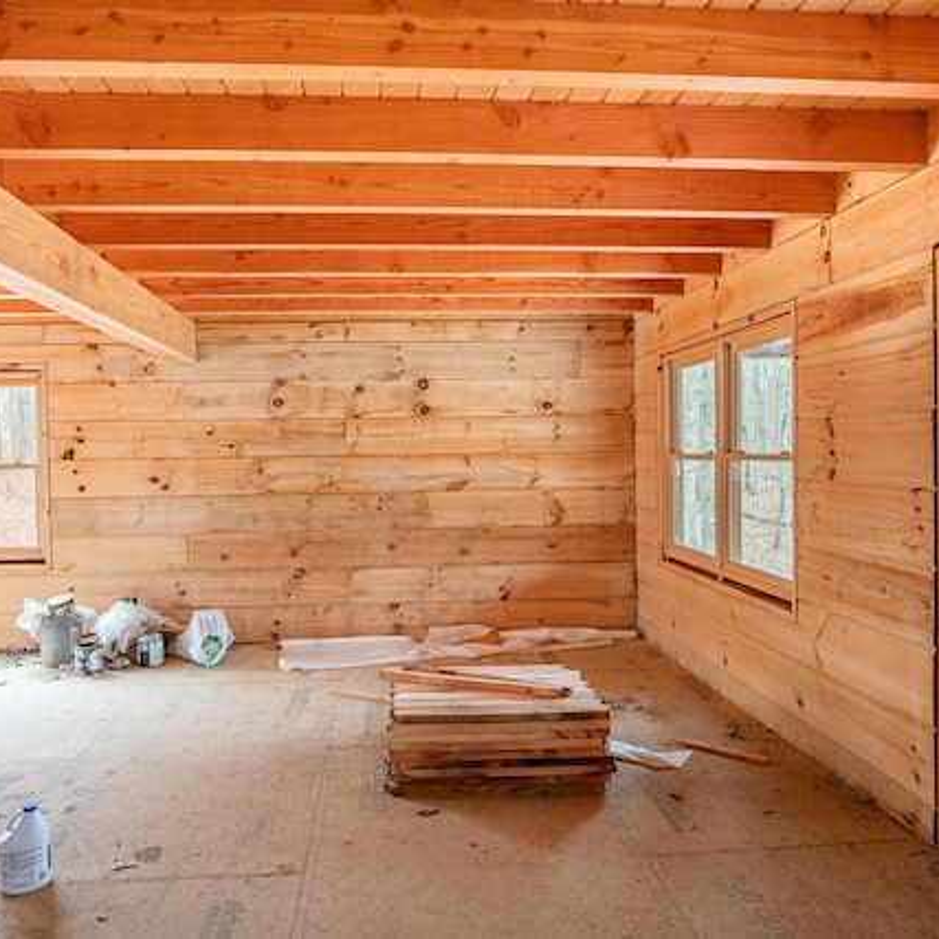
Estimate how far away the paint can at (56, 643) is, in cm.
496.9
